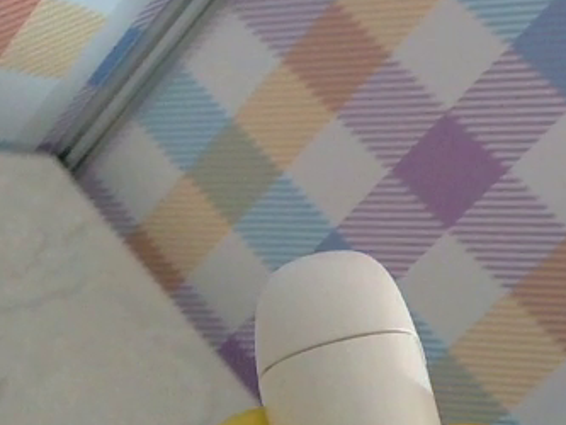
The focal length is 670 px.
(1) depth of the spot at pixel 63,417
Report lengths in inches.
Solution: It's about 20.0 in away.
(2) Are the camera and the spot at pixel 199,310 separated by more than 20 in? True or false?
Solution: True.
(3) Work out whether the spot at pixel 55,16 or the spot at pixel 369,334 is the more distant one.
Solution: The spot at pixel 55,16, it's more distant.
